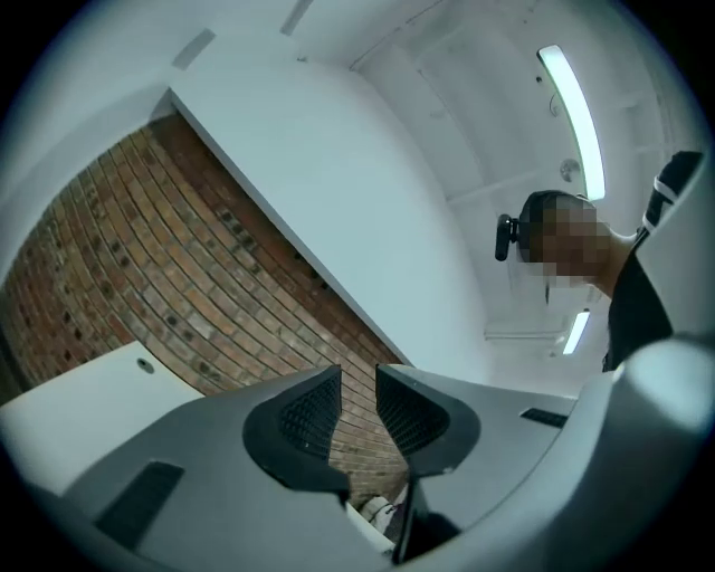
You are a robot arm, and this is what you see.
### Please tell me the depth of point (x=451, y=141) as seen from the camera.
Seen from the camera, point (x=451, y=141) lies at a depth of 117.0 cm.

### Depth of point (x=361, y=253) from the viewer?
In camera coordinates, point (x=361, y=253) has a depth of 77.6 cm.

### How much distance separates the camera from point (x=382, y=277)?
The distance between the camera and point (x=382, y=277) comes out to 85.4 cm.

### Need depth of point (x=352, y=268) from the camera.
Point (x=352, y=268) sits 73.8 cm from the camera.

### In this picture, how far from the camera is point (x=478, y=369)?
Point (x=478, y=369) sits 216.1 cm from the camera.

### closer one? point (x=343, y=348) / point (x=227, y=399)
Weighing point (x=343, y=348) against point (x=227, y=399) for camera distance, the nearer is point (x=227, y=399).

